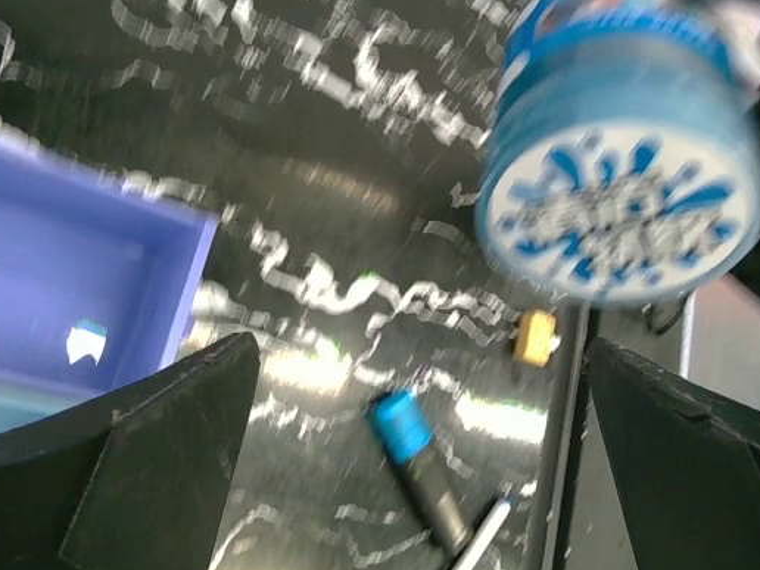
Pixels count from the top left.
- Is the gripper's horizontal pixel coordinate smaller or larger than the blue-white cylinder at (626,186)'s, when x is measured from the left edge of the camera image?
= smaller
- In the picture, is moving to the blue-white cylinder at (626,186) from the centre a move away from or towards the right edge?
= towards
